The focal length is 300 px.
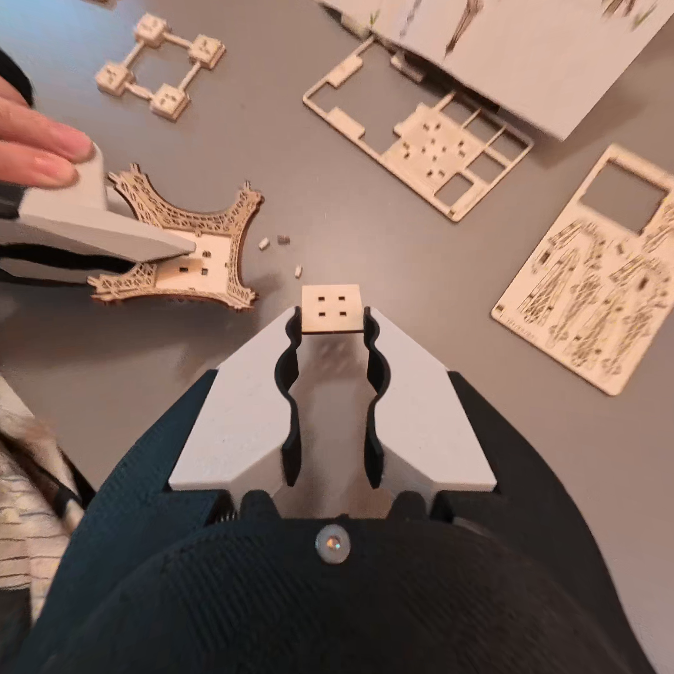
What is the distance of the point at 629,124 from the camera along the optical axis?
23.2 cm

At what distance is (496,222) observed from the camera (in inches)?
8.69

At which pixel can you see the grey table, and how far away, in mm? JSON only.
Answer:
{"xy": [362, 219], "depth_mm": 226}

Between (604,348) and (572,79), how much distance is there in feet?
0.584

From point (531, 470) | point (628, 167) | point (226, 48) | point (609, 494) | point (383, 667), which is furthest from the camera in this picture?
point (226, 48)

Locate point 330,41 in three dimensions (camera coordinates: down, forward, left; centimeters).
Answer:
(-25.9, 26.0, 0.6)

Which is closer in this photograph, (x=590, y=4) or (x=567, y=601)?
(x=567, y=601)

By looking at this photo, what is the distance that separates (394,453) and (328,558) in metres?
0.025

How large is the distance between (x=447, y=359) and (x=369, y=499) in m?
0.103

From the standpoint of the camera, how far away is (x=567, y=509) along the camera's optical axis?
0.059 metres

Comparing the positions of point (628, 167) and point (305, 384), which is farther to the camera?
point (628, 167)

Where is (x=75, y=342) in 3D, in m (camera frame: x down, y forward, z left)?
(0.004, 0.213, 0.189)

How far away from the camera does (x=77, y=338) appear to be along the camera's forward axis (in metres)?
0.214

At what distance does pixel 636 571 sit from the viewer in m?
0.174

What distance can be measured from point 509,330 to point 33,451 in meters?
0.369

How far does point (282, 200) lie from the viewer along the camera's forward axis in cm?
23.1

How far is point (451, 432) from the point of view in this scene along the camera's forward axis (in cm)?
7.4

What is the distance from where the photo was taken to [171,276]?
15.8 centimetres
